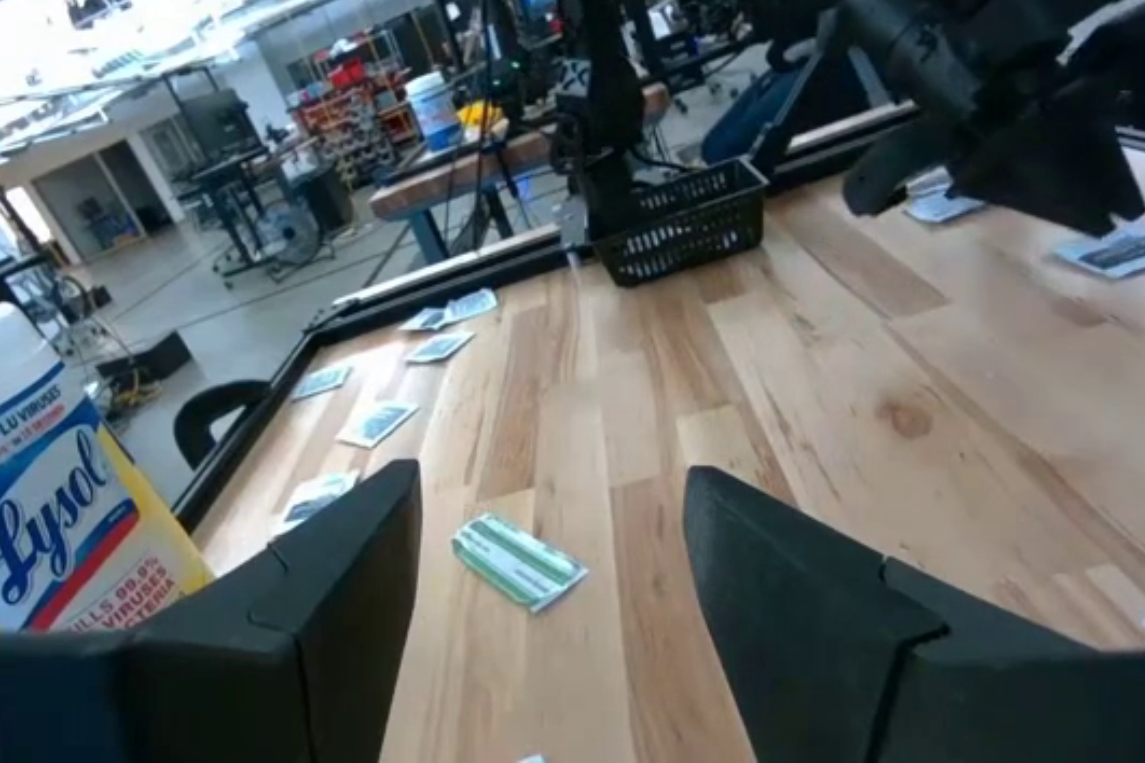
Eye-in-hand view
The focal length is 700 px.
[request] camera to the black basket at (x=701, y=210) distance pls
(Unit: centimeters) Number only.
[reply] 62.0
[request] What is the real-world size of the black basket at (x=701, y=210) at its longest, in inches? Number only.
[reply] 6.0
